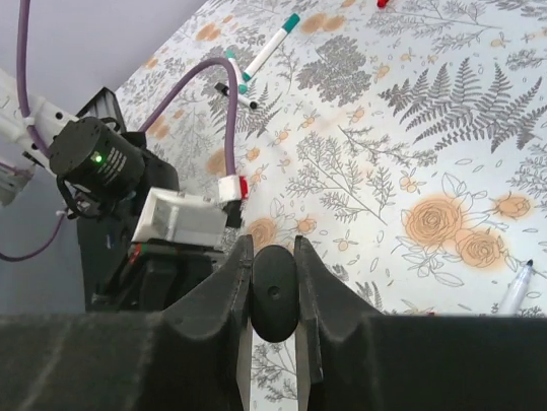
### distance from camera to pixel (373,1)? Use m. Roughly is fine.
Roughly 0.49 meters.

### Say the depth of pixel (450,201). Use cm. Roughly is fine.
Roughly 31 centimeters.

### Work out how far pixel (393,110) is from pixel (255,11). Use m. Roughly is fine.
Roughly 0.40 meters.

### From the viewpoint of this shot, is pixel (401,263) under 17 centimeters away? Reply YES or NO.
NO.

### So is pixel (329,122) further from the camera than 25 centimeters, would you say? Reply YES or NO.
YES.

